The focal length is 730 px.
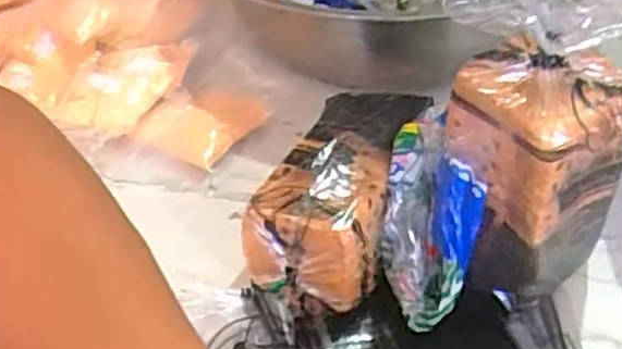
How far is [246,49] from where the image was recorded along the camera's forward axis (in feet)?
3.311

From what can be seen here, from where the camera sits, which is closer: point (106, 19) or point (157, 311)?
point (157, 311)

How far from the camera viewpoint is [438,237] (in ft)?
2.123

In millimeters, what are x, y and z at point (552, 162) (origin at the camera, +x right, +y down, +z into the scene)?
(188, -9, 570)

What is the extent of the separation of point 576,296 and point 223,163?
40.6 centimetres

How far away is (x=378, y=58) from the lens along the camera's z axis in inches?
36.70

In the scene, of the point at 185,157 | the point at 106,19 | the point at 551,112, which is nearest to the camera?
the point at 551,112

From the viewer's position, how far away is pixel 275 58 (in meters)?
1.000

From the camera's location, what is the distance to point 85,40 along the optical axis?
1.025 meters

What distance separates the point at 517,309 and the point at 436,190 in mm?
142

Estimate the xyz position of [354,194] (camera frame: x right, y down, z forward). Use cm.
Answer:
(3.8, 1.7, 64.8)

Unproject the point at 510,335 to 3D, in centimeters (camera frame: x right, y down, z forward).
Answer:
(18.6, 15.0, 68.9)

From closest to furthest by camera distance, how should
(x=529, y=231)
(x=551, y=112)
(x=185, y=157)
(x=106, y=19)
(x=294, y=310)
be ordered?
1. (x=551, y=112)
2. (x=529, y=231)
3. (x=294, y=310)
4. (x=185, y=157)
5. (x=106, y=19)

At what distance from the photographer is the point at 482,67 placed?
593mm

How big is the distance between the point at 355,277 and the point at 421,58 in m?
0.358

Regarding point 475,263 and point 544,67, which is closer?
point 544,67

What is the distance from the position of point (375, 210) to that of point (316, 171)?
6.4 cm

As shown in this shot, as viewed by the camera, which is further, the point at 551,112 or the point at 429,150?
the point at 429,150

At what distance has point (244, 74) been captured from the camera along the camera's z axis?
100.5 cm

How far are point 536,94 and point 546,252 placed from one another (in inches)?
6.63

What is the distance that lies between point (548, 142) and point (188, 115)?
1.576 ft

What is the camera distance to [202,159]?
867 millimetres

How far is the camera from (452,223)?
0.638m
